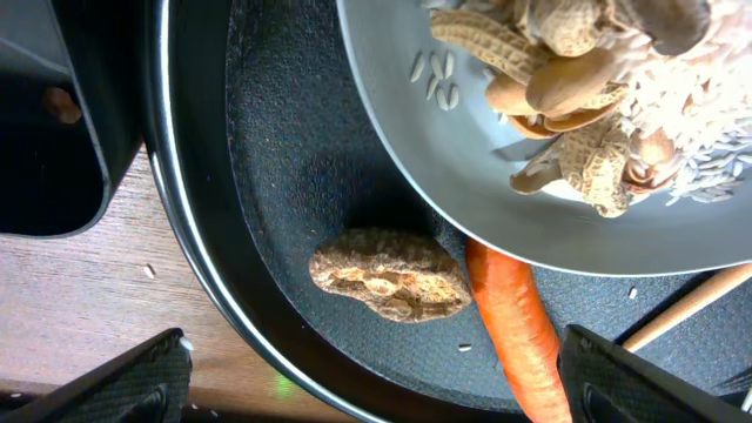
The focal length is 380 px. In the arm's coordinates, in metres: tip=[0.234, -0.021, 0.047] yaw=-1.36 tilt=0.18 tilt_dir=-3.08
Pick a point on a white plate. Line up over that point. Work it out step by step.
White plate: at (423, 153)
Going straight down, the gripper lands at: (376, 272)
Error right in the image: about 0.012 m
Error up in the image: about 0.032 m
Image right, in the arm's axes = (cos(yaw), sin(yaw)) = (cos(-1.36), sin(-1.36)) = (0.209, -0.978)
Image up, in the arm's axes = (-sin(yaw), cos(yaw)) = (0.978, 0.209)
Move = error right * image right + error up * image up = 0.012 * (0.209, -0.978) + 0.032 * (0.978, 0.209) = (0.034, -0.005) m
Target = tip + move = (0.234, -0.021) + (0.034, -0.005) = (0.268, -0.026) m
Distance to move = sqrt(0.034^2 + (-0.005)^2) = 0.034 m
Lined up before moving (within 0.02 m)? 0.034 >= 0.02, so no
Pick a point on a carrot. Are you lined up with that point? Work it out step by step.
Carrot: at (517, 336)
Going straight down, the gripper lands at: (376, 272)
Error right in the image: about 0.051 m
Error up in the image: about -0.037 m
Image right, in the arm's axes = (cos(yaw), sin(yaw)) = (cos(-1.36), sin(-1.36)) = (0.209, -0.978)
Image up, in the arm's axes = (-sin(yaw), cos(yaw)) = (0.978, 0.209)
Move = error right * image right + error up * image up = 0.051 * (0.209, -0.978) + (-0.037) * (0.978, 0.209) = (-0.026, -0.058) m
Target = tip + move = (0.234, -0.021) + (-0.026, -0.058) = (0.208, -0.079) m
Distance to move = sqrt((-0.026)^2 + (-0.058)^2) = 0.064 m
Lined up (within 0.02 m)? 0.064 >= 0.02, so no
